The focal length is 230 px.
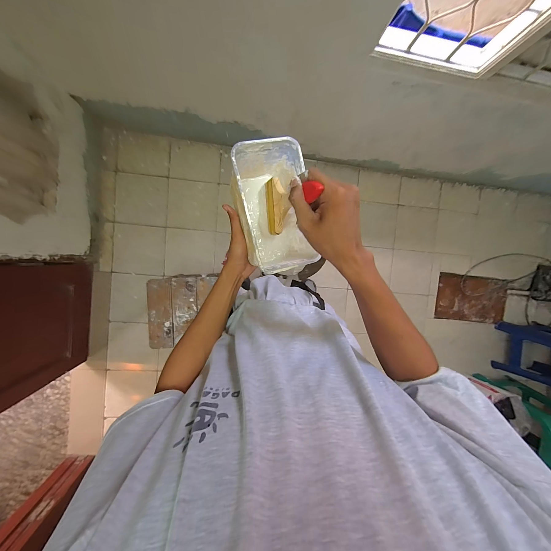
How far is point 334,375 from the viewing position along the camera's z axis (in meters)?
0.284

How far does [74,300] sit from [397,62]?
6.007ft

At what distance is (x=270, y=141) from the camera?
1.174ft

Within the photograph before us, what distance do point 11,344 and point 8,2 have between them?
4.253 feet

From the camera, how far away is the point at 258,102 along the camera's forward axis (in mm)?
1103

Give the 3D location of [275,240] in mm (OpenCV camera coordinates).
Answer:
(1, -71, 486)

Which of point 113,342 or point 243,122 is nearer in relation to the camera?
point 243,122

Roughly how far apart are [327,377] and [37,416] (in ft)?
7.099

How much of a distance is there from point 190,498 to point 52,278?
4.757 ft

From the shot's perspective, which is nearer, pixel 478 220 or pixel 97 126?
pixel 97 126

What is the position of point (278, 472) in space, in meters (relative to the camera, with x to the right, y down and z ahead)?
(0.002, 0.148, 0.176)

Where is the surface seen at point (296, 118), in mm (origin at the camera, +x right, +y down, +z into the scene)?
(103, -764, 1145)

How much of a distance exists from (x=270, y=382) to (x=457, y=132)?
57.95 inches

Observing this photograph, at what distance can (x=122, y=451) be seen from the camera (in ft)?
0.854

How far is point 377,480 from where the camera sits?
0.173 meters

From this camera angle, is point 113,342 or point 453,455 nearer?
point 453,455

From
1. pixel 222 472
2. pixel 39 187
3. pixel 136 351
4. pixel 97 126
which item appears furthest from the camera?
pixel 136 351

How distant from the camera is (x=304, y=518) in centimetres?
14.9

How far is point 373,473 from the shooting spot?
177 millimetres

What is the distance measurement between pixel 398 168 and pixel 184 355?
170.3cm

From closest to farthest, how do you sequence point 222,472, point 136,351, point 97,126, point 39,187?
1. point 222,472
2. point 39,187
3. point 97,126
4. point 136,351

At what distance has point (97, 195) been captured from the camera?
1.403 m

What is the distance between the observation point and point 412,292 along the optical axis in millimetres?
1728
